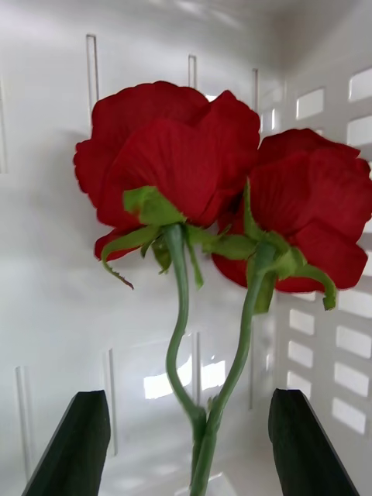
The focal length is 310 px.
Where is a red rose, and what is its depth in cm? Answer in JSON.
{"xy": [199, 157], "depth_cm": 12.0}
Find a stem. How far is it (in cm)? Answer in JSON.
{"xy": [263, 256], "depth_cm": 13.9}
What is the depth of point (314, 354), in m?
0.218
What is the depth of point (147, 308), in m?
0.194
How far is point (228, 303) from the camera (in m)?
0.218
